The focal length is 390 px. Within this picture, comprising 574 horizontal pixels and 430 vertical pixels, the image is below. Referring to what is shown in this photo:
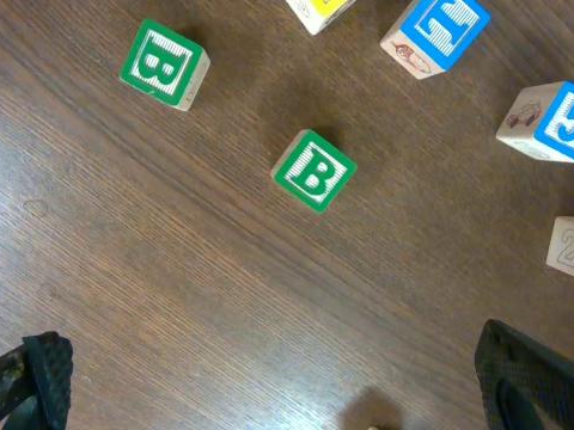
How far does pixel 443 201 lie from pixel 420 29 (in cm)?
9.5

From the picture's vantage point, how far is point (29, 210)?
21.3cm

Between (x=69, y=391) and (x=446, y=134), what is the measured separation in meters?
0.212

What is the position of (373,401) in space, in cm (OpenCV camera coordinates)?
(5.5, 12.0, 25.1)

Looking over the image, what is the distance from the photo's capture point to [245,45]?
204mm

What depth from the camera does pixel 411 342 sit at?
0.802ft

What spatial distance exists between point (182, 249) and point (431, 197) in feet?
0.480

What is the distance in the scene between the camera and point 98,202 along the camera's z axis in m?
0.215

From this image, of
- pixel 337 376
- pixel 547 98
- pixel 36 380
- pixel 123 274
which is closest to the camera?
pixel 36 380

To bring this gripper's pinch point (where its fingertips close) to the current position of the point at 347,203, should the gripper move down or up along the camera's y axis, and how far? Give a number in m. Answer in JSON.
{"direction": "up", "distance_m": 0.040}

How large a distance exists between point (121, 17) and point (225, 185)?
103mm

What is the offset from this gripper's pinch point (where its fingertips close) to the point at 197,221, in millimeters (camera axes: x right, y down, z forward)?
(-44, -30, 126)

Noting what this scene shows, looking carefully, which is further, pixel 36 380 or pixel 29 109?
pixel 29 109

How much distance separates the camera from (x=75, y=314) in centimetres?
22.6

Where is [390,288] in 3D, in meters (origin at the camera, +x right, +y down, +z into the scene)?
(0.062, 0.044, 0.237)

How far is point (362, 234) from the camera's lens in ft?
0.750

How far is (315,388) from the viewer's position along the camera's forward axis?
0.247 m

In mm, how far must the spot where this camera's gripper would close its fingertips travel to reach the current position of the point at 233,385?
167

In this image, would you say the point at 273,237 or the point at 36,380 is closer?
the point at 36,380

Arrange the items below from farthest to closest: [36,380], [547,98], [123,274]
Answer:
[123,274]
[547,98]
[36,380]

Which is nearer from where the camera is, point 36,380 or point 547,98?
point 36,380

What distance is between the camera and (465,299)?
0.241 m

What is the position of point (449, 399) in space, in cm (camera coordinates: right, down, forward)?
(10.4, 11.9, 25.5)

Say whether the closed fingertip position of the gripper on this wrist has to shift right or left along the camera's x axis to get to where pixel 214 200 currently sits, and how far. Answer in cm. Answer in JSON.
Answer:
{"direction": "left", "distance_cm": 3.4}

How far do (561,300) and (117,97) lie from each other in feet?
0.941

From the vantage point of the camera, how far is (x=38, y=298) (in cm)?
22.3

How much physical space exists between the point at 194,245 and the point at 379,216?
0.108 metres
